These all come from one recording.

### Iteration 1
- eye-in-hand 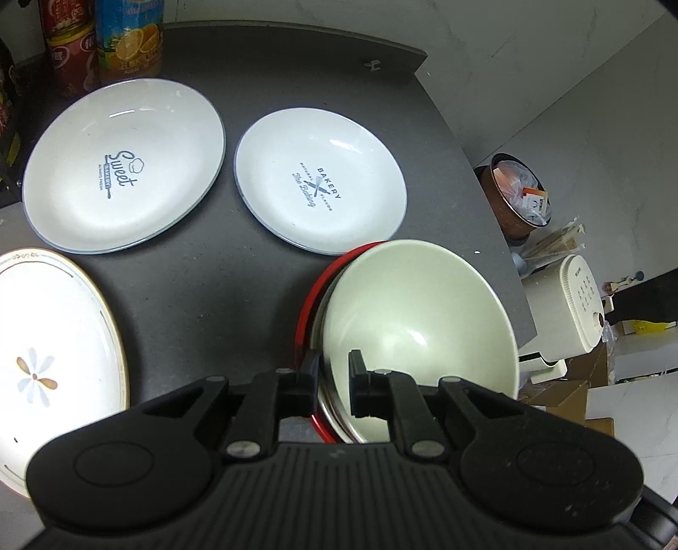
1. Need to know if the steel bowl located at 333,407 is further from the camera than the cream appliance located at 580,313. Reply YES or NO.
NO
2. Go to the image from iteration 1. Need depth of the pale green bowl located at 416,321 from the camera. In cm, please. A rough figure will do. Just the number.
23
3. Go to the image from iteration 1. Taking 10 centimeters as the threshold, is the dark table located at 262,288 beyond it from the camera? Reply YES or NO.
YES

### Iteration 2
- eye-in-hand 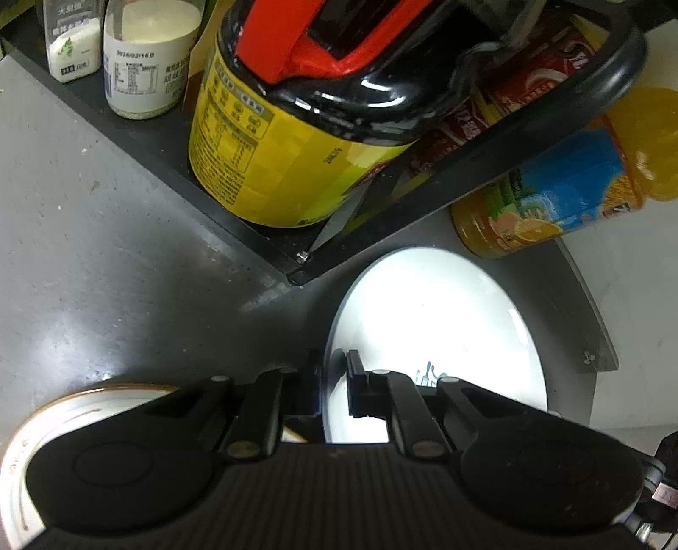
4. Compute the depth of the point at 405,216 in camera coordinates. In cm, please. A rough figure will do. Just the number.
10
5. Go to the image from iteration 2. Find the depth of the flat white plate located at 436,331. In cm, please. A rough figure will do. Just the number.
21

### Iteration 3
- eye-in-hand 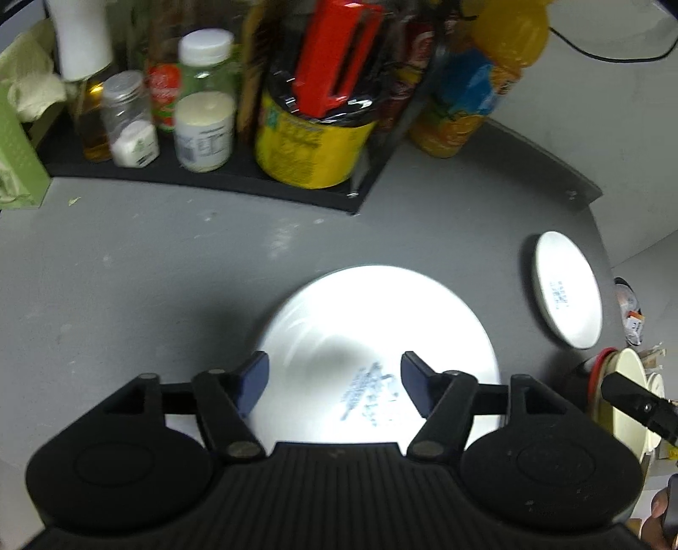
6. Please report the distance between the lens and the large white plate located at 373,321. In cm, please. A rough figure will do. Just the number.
26
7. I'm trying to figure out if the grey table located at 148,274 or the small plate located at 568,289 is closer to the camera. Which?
grey table
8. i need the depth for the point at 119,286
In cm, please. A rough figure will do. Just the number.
22
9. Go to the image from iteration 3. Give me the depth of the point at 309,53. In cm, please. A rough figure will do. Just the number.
16

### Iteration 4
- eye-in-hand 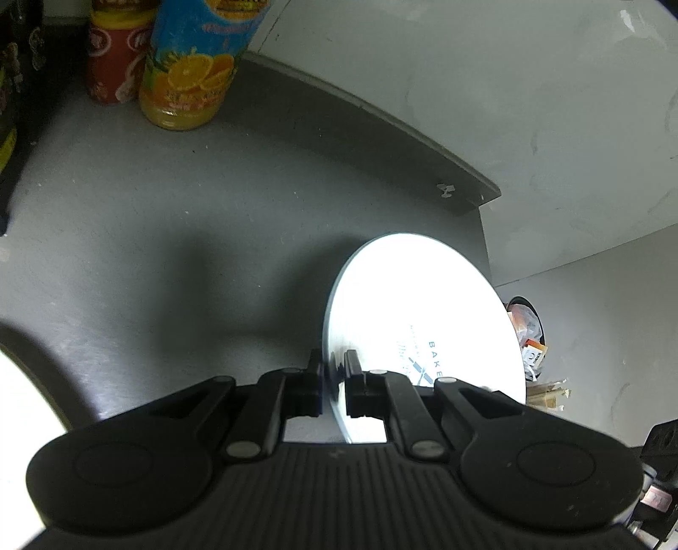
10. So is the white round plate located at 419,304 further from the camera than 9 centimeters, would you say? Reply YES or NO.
YES
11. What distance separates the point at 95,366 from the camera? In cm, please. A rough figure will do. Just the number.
16

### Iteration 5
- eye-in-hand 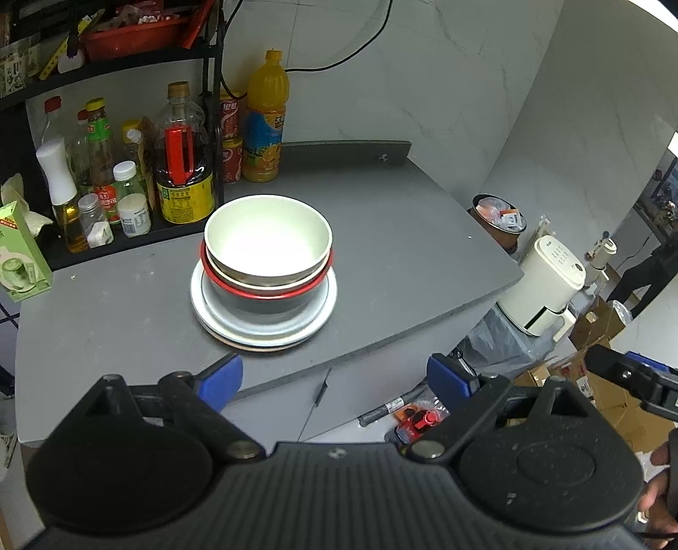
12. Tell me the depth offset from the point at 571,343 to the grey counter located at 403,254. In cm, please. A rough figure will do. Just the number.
-42
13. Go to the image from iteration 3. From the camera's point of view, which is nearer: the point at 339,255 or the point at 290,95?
point at 290,95

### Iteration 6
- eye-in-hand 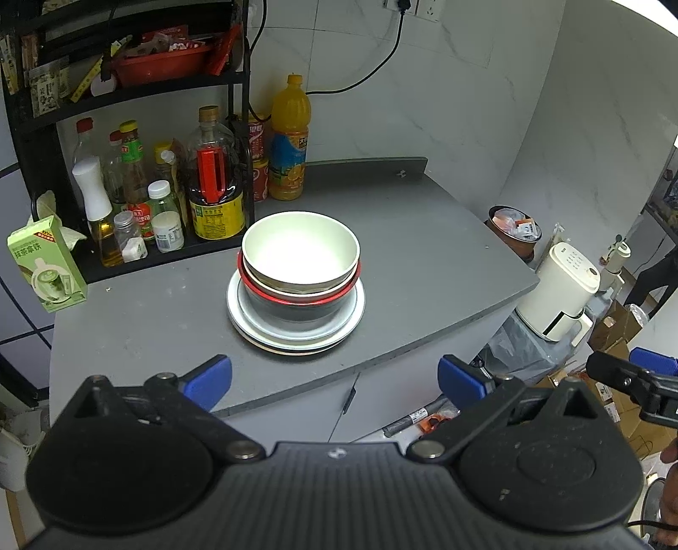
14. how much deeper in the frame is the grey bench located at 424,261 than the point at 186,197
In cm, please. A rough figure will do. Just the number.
9
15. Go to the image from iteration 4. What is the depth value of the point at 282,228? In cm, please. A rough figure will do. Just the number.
26
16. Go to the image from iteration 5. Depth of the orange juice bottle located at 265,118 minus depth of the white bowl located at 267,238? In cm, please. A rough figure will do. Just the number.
14
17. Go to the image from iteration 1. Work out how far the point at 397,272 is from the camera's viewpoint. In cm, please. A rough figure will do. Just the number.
21
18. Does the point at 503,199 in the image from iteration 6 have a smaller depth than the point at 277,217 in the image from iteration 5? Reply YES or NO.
NO
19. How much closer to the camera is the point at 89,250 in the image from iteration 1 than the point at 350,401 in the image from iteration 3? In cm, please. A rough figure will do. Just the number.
6
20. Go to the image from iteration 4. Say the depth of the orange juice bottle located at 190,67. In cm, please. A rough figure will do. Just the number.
16
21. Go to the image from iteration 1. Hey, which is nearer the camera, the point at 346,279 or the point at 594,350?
point at 346,279
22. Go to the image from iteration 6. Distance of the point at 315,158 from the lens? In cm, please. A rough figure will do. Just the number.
74
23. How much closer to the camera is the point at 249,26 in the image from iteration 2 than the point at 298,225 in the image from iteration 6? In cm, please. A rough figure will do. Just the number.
38
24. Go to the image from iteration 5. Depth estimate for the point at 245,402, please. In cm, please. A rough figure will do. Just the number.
41
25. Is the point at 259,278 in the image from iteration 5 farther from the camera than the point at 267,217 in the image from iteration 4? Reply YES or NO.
YES
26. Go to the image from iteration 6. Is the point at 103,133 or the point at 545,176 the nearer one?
point at 103,133
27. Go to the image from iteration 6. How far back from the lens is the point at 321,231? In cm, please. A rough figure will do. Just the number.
44
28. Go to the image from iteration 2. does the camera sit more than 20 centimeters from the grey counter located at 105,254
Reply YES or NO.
NO
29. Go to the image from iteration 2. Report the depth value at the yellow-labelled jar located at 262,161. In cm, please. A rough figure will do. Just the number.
11
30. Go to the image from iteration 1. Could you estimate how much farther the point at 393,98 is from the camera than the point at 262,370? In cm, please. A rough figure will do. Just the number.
17
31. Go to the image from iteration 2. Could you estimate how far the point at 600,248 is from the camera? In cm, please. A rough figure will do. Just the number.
27
